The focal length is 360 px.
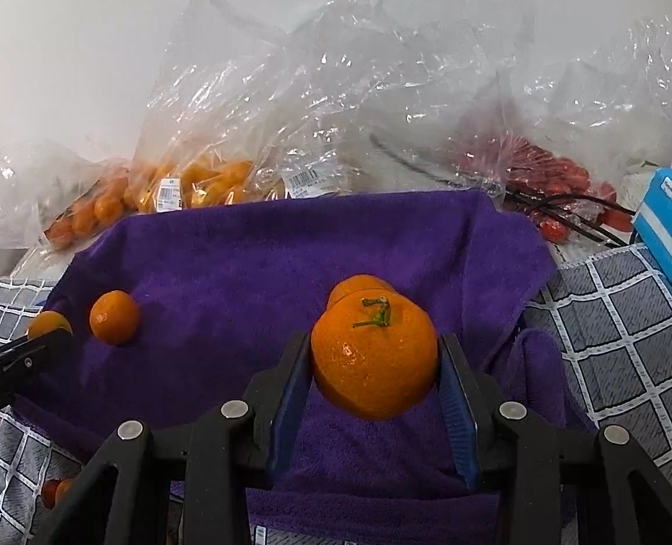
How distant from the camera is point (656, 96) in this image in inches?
7.59

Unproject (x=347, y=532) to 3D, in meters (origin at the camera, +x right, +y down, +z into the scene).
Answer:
(0.001, 0.103, 0.114)

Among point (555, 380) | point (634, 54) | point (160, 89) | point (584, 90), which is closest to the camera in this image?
point (555, 380)

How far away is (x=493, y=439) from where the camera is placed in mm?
68

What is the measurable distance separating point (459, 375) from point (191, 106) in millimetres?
343

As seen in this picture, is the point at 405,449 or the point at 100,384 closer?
the point at 405,449

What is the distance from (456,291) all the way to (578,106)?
231 mm

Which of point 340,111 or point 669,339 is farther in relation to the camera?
point 340,111

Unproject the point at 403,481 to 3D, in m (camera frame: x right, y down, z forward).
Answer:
(0.027, 0.093, 0.137)

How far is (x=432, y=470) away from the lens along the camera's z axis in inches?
5.33

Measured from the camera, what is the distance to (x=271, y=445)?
0.232ft

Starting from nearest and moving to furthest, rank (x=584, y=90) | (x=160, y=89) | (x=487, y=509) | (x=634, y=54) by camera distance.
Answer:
(x=487, y=509) → (x=634, y=54) → (x=584, y=90) → (x=160, y=89)

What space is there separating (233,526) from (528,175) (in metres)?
0.294

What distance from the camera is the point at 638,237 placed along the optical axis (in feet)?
0.662

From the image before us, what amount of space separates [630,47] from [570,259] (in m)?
0.221

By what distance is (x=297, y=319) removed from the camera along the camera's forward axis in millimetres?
221

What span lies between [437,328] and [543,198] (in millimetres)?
142

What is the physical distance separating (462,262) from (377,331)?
0.449ft

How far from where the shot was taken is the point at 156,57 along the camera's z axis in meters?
0.335

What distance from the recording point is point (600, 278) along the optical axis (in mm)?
189

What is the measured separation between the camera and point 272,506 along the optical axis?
112 millimetres

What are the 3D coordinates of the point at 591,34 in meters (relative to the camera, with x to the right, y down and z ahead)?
(0.270, -0.257, 0.246)
